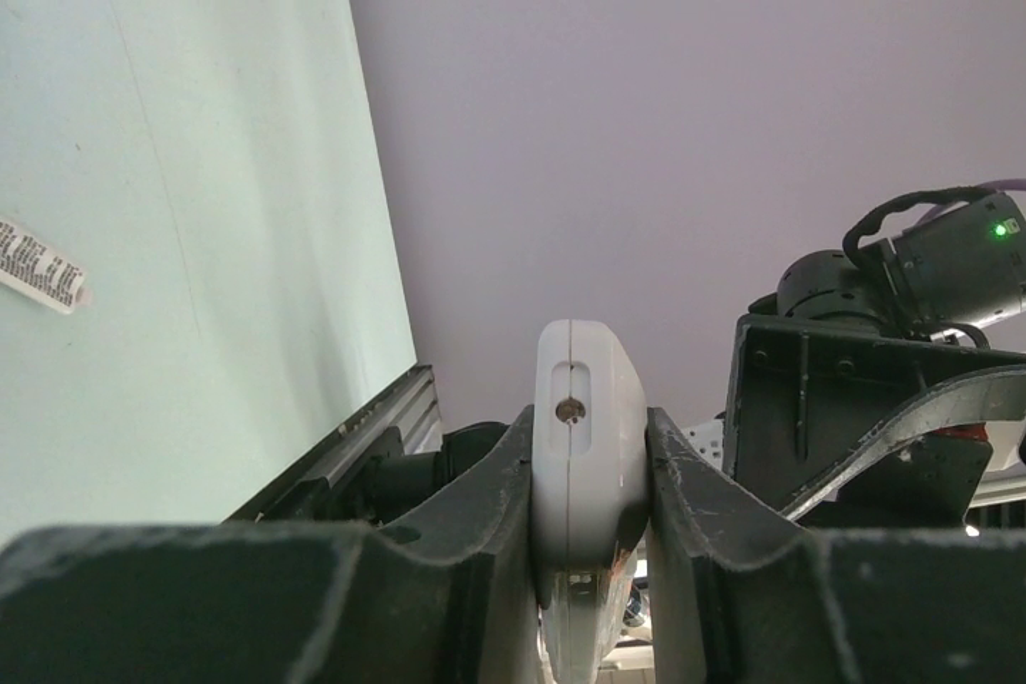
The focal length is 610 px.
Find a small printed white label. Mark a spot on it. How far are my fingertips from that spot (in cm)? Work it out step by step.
Where the fingertips would meet: pixel (599, 421), depth ≈ 14.9 cm
Small printed white label: pixel (36, 271), depth ≈ 23.1 cm
Forward = object depth - fingertip depth = 23.1 - 14.9 = 8.2 cm
Right of the fingertips ≈ -21.6 cm
Down from the fingertips ≈ -4.6 cm
Distance = sqrt(forward^2 + right^2 + down^2) = sqrt(8.2^2 + (-21.6)^2 + (-4.6)^2) = 23.6 cm
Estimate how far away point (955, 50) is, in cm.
78.9
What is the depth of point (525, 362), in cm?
81.8
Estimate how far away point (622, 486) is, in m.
0.100
